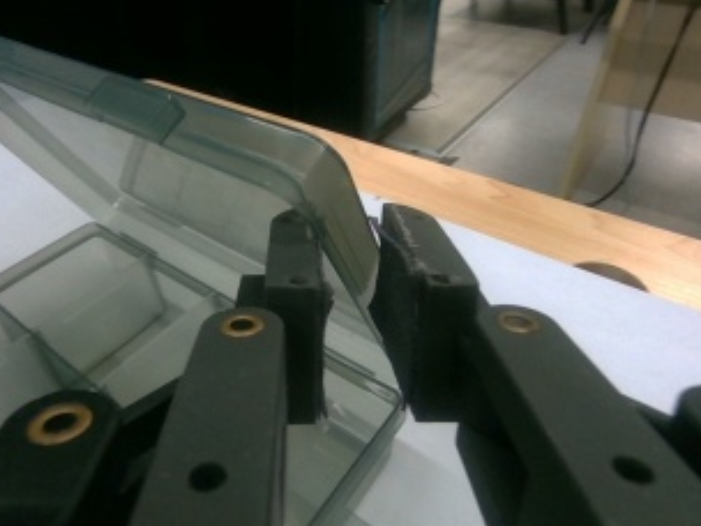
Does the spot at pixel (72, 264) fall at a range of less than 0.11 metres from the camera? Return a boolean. false
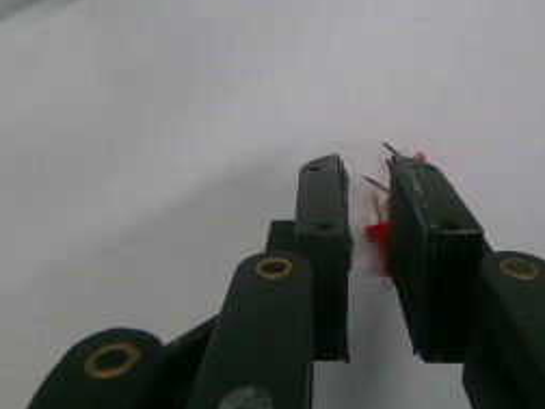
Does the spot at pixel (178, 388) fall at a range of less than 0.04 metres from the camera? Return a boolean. false
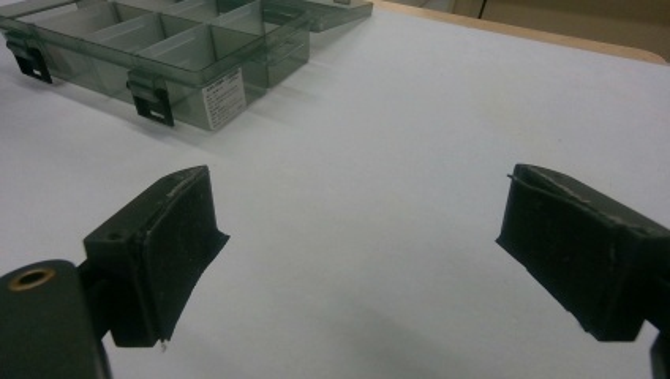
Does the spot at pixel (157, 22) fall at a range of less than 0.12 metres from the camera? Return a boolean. false
